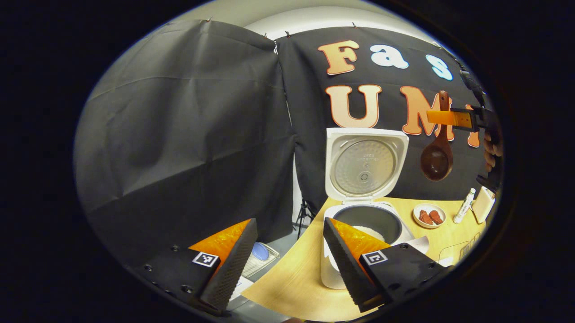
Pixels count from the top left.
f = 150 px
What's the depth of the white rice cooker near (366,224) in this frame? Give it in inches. The white rice cooker near (366,224) has a depth from the camera of 15.8 inches.
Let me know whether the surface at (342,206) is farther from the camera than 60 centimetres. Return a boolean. False
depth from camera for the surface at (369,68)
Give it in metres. The surface at (369,68) has a depth from the camera of 0.567 metres.
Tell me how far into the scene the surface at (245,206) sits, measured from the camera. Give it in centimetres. The surface at (245,206) sits 69.5 centimetres from the camera.
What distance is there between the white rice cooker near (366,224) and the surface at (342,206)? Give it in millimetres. distance from the white rice cooker near (366,224) to the surface at (342,206) is roughly 133 millimetres
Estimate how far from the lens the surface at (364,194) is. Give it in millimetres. The surface at (364,194) appears at a camera distance of 413 millimetres.
